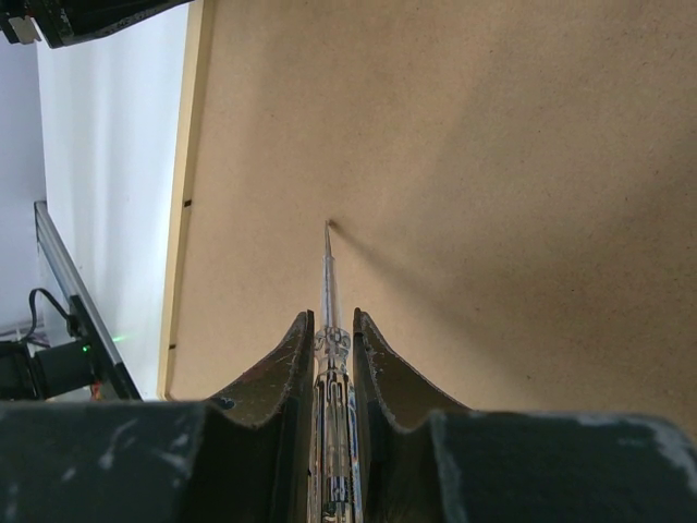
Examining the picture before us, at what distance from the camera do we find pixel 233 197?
0.242 meters

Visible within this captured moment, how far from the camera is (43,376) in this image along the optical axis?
0.507 m

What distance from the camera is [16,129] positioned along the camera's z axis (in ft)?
2.022

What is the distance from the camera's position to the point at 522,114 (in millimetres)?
120

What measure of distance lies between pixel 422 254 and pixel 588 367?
63 millimetres

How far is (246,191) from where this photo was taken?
0.756ft

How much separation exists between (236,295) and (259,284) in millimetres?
29

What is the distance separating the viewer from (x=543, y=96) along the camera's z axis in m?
0.115

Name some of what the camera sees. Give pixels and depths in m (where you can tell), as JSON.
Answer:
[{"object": "clear-handled screwdriver", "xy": [330, 294]}, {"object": "board", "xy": [490, 196], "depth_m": 0.131}]

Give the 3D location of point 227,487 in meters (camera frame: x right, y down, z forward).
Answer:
(-0.013, 0.024, 0.045)

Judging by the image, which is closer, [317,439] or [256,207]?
[317,439]

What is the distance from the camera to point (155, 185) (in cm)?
32.7

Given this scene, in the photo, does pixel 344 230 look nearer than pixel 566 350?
No

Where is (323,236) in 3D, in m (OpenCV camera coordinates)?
(-0.011, -0.013, 0.191)

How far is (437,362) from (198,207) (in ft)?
0.624

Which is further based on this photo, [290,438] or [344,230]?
[344,230]

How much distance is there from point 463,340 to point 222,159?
0.170 metres

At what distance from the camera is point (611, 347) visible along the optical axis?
0.115 m
